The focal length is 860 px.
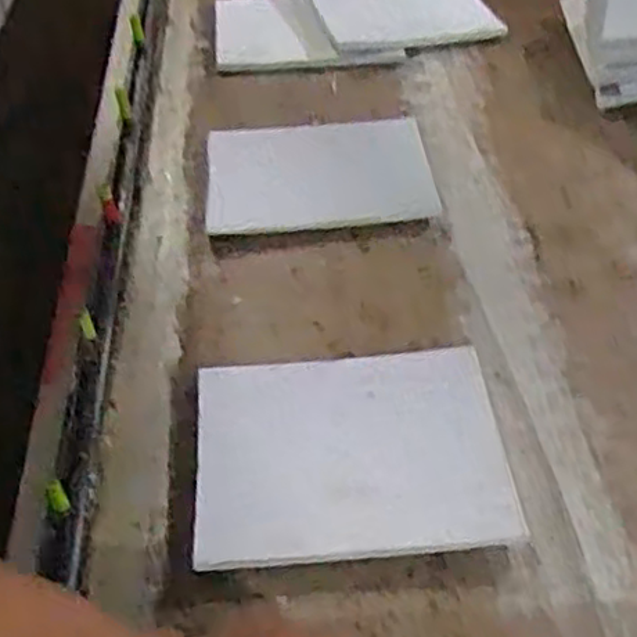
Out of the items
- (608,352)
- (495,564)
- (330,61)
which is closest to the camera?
(495,564)

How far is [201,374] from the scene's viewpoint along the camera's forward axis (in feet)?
2.71

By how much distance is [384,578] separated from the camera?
0.71 m

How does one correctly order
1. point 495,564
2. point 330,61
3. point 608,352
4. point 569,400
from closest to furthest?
point 495,564
point 569,400
point 608,352
point 330,61

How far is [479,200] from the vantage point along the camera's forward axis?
3.321ft

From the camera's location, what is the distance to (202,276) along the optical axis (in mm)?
931

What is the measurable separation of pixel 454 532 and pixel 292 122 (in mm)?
592

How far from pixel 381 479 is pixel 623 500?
0.21 m

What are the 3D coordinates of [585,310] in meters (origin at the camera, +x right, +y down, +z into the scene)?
(0.296, -0.009, 0.946)

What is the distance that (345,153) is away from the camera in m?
1.02

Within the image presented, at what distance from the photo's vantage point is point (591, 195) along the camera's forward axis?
3.368 ft

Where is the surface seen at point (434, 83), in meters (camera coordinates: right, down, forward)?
(0.153, -0.312, 1.120)

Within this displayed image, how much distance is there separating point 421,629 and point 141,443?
0.29m

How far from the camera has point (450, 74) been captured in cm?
112.9

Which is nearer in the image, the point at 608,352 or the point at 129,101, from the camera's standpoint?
the point at 608,352

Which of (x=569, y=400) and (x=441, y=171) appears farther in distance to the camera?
(x=441, y=171)

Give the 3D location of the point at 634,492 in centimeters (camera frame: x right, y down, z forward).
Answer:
(27.1, 14.8, 73.9)

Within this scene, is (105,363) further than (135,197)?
No

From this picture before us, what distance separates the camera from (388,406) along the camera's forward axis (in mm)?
814

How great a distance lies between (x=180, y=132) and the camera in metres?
1.06

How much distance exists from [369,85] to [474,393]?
1.698 feet

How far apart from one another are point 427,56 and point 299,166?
286 mm

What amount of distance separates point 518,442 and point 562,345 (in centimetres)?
13.1
